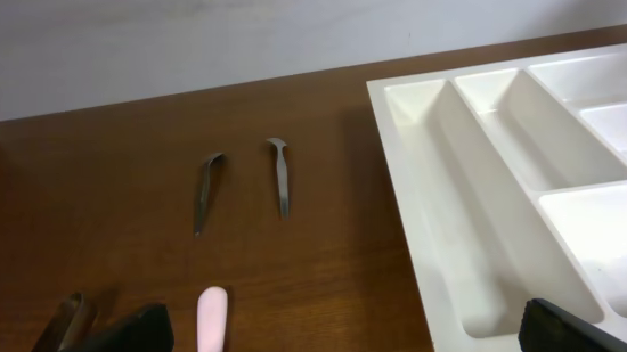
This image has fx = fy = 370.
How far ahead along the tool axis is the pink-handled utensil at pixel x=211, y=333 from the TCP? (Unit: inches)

4.5 inches along the approach axis.

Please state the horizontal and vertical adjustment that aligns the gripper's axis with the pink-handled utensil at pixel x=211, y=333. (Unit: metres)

In the gripper's own frame, pointing the fingers straight at the pink-handled utensil at pixel x=211, y=333 calls for a shift of 0.095 metres left and 0.129 metres down.

